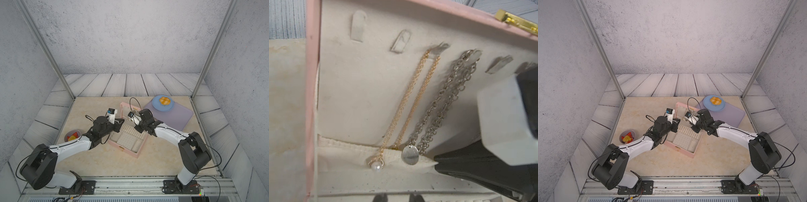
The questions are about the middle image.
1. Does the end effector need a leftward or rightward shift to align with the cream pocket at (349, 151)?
The cream pocket at (349, 151)? left.
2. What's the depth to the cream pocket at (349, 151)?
Roughly 6.4 inches from the viewpoint.
